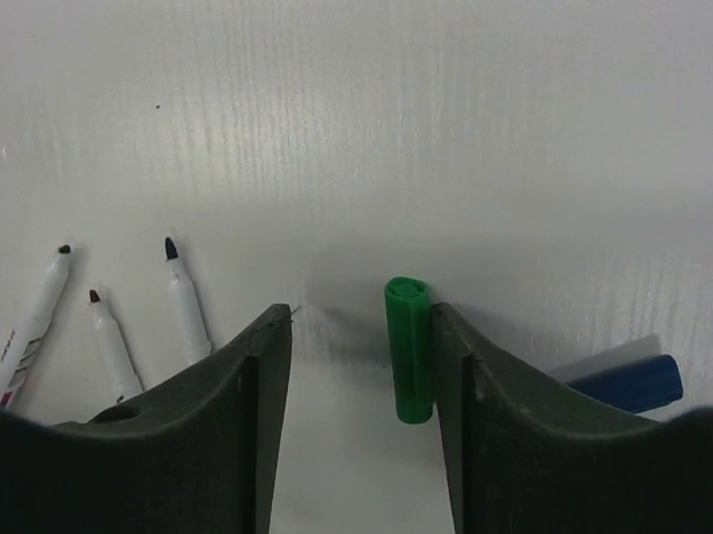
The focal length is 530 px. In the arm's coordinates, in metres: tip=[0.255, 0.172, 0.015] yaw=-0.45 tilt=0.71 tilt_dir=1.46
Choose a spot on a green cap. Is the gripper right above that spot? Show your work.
Green cap: at (407, 300)
Where the gripper would land: (366, 308)
Error right in the image ≈ 0.014 m
Error up in the image ≈ 0.007 m
Image right, in the arm's axes = (cos(yaw), sin(yaw)) = (cos(-0.45), sin(-0.45)) = (0.900, -0.435)
Image up, in the arm's axes = (-sin(yaw), cos(yaw)) = (0.435, 0.900)
Move = error right · image right + error up · image up = 0.014 · (0.900, -0.435) + 0.007 · (0.435, 0.900) = (0.016, 0.000) m
Goal = tip + move = (0.255, 0.172) + (0.016, 0.000) = (0.271, 0.172) m
Length of the move = √(0.016² + 0.000²) = 0.016 m
Lined up (within 0.02 m)? 0.016 < 0.02, so yes
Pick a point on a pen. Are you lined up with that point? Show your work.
Pen: at (25, 340)
Where the gripper would land: (366, 308)
Error right in the image ≈ -0.130 m
Error up in the image ≈ -0.021 m
Image right, in the arm's axes = (cos(yaw), sin(yaw)) = (cos(-0.45), sin(-0.45)) = (0.900, -0.435)
Image up, in the arm's axes = (-sin(yaw), cos(yaw)) = (0.435, 0.900)
Move = error right · image right + error up · image up = -0.130 · (0.900, -0.435) + (-0.021) · (0.435, 0.900) = (-0.126, 0.038) m
Goal = tip + move = (0.255, 0.172) + (-0.126, 0.038) = (0.129, 0.210) m
Length of the move = √((-0.126)² + 0.038²) = 0.132 m
Lined up (within 0.02 m)? 0.132 ≥ 0.02, so no
